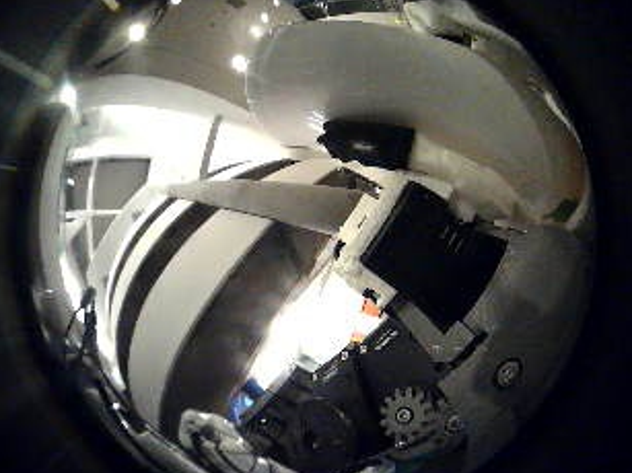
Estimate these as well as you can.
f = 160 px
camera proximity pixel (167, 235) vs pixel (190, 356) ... pixel (190, 356)
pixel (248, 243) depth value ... 1.97 meters
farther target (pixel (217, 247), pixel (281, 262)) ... pixel (281, 262)
